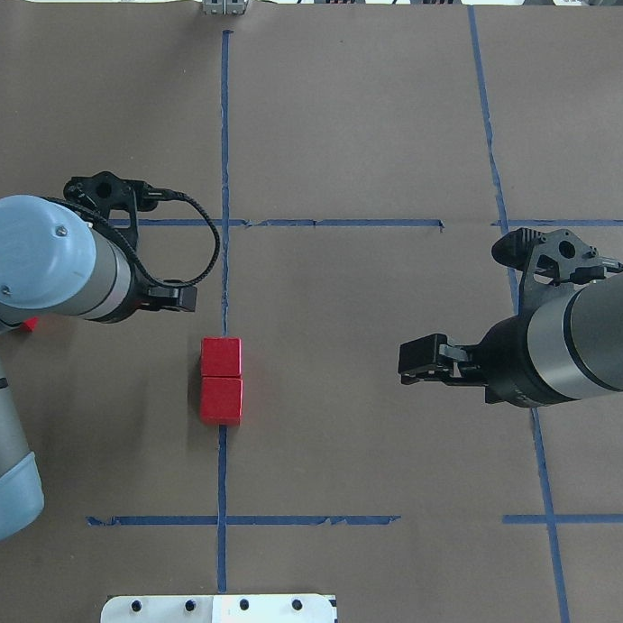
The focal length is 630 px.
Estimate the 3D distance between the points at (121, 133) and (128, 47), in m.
0.17
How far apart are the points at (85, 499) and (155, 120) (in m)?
0.55
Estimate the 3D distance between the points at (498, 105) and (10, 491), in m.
0.88
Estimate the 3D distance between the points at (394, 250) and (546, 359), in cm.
46.3
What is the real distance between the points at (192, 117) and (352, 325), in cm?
40.2
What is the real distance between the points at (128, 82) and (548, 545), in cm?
86.2
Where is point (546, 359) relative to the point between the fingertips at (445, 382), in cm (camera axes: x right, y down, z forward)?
0.8, -4.2, -19.1
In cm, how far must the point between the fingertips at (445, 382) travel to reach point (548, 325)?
20.2
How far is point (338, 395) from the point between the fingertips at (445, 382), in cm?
20.4
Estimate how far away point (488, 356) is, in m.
0.50
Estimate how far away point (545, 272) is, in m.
0.50
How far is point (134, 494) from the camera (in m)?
0.77
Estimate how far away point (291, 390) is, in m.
0.81
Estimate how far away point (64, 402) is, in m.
0.80
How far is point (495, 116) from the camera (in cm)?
97.0
